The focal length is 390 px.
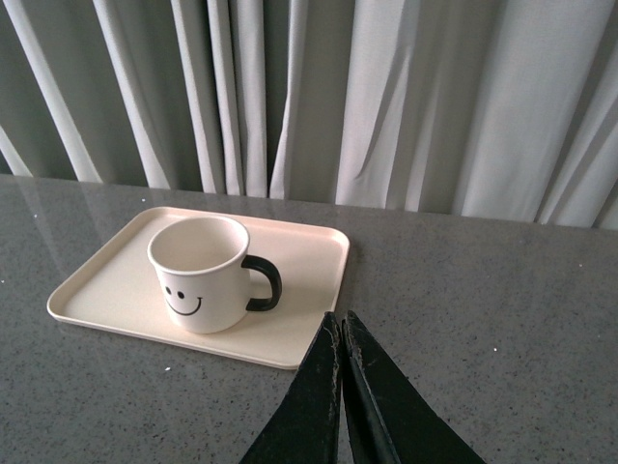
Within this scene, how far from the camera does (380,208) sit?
1.927 ft

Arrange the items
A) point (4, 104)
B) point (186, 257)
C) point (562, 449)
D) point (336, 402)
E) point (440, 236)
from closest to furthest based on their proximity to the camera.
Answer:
point (336, 402), point (562, 449), point (186, 257), point (440, 236), point (4, 104)

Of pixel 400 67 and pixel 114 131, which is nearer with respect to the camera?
pixel 400 67

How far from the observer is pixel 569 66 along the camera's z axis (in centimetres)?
40.9

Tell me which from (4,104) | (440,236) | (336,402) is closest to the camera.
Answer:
(336,402)

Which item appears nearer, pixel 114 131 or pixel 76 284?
pixel 76 284

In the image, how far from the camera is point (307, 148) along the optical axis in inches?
22.28

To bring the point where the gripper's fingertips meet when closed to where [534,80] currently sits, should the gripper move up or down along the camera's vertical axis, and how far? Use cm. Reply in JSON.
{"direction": "up", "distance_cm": 19.9}

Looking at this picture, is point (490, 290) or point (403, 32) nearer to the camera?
point (403, 32)

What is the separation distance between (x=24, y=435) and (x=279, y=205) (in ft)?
1.320

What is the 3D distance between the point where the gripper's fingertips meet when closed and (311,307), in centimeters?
31.9

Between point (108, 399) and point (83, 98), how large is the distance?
469mm

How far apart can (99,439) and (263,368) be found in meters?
0.138

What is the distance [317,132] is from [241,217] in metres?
0.161

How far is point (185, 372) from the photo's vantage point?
0.348m

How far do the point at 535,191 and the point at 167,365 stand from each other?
1.627 ft

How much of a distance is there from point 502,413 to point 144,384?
30.7 cm

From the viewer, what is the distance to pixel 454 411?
318mm

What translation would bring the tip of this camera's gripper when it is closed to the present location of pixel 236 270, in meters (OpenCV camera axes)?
(-0.074, 0.008, 0.249)

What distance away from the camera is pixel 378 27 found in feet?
1.369

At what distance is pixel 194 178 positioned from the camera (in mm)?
645

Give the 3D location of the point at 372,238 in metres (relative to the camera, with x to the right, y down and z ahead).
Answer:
(0.086, 0.002, 0.525)

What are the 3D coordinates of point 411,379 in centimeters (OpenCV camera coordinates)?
(9.2, 12.8, 34.3)

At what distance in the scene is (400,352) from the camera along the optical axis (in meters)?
0.368

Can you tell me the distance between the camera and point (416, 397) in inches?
2.71

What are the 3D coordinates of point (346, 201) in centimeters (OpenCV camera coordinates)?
(5.6, -5.4, 59.0)

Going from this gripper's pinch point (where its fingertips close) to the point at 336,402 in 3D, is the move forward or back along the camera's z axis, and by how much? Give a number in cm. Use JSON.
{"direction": "back", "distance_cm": 3.2}
